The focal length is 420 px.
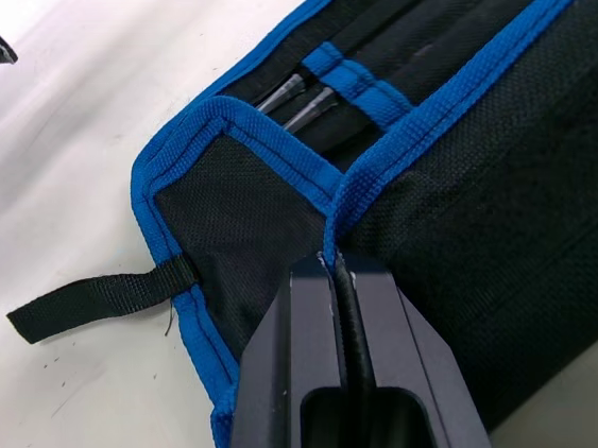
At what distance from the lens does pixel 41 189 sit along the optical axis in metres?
0.185

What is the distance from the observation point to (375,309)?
0.228ft

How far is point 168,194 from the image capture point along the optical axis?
141mm

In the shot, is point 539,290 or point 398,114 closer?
point 539,290

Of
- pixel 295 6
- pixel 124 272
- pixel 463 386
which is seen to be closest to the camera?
pixel 463 386

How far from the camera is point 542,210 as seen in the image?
0.291ft

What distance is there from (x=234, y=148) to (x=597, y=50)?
0.099m

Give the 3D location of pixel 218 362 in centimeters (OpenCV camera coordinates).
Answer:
(-2.1, 3.7, 10.8)

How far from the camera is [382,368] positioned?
0.199 feet

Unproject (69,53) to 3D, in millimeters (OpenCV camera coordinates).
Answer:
(-136, -101, 242)

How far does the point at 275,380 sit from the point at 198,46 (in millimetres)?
176

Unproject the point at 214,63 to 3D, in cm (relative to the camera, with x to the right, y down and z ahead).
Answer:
(-3.7, -7.0, 17.9)

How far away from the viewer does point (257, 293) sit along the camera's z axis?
111mm

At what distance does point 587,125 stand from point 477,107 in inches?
0.92

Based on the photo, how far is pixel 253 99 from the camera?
0.484ft

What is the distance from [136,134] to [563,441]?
0.570 feet

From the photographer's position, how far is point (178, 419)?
0.108 m

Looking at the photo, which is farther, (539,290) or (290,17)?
(290,17)

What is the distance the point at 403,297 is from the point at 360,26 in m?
0.110

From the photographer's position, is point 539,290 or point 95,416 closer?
point 539,290

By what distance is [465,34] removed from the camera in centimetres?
12.3

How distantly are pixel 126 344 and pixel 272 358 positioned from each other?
0.272 feet

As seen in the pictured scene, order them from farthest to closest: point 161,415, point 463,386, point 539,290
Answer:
point 161,415 → point 539,290 → point 463,386
